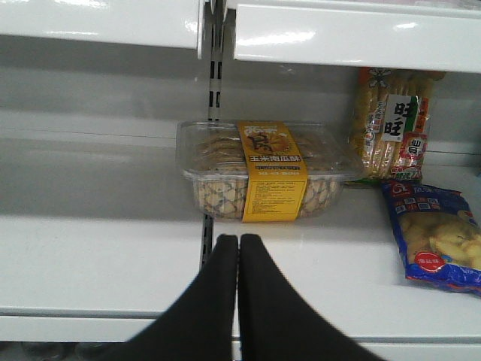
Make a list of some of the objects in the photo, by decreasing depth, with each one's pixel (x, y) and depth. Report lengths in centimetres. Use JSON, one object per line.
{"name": "clear plastic food container", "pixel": [210, 155], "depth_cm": 47.5}
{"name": "blue snack bag", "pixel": [437, 234], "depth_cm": 45.6}

